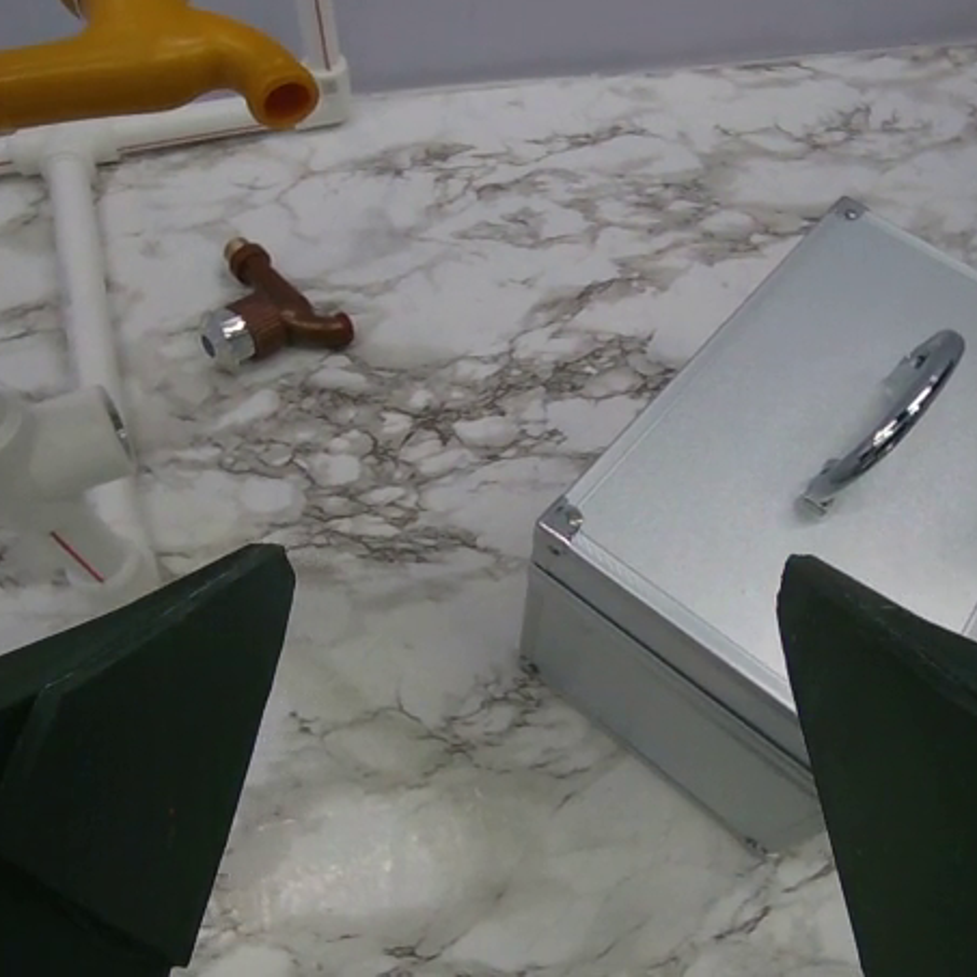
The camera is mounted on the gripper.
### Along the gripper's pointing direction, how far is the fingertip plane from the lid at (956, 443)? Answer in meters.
The lid at (956, 443): 0.153 m.

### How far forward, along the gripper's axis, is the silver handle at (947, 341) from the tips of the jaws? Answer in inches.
Around 6.6 in to go.

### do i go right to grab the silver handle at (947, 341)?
Yes.

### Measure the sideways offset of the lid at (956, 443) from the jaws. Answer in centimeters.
It's 17.2 cm to the right.

